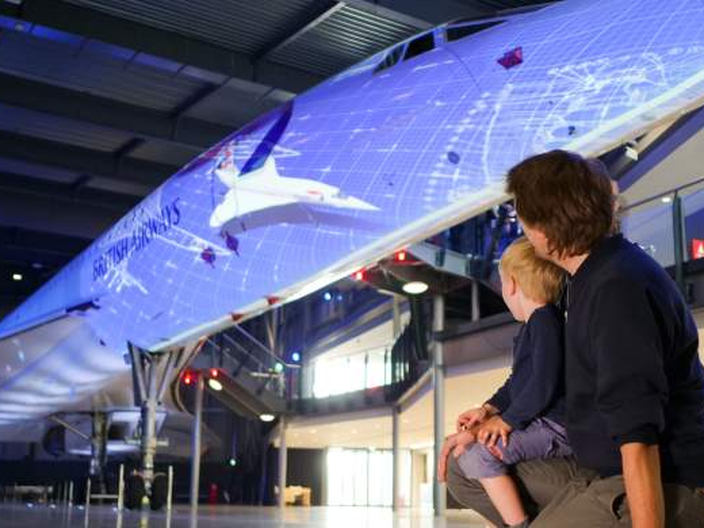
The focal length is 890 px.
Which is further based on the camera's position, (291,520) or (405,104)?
(291,520)

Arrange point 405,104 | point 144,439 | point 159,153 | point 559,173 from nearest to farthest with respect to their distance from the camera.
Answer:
point 559,173, point 405,104, point 144,439, point 159,153

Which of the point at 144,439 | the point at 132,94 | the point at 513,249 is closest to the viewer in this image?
the point at 513,249

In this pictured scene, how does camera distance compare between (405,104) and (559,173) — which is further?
(405,104)

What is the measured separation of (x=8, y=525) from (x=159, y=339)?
288 cm

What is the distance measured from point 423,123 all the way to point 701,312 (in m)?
5.59

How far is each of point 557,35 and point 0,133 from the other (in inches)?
605

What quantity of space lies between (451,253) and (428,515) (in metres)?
4.41

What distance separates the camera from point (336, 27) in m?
13.4

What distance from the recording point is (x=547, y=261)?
7.26ft

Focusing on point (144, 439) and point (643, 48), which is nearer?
point (643, 48)

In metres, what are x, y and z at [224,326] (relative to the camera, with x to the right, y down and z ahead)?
(-1.18, 0.58, 8.22)

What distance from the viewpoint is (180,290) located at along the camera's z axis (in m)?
8.47

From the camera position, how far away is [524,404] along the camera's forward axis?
2.12m

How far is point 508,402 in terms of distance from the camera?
8.15 feet

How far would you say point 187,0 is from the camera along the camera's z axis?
1253 cm

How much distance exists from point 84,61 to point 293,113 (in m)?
9.03

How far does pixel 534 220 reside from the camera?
5.96 ft

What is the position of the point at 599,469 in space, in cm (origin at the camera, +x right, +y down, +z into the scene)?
(50, 41, 177)

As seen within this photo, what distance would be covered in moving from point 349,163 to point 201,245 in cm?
251

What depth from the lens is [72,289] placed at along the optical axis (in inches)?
446

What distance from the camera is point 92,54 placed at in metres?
14.4

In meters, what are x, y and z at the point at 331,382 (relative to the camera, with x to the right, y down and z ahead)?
(-0.55, 3.10, 23.20)
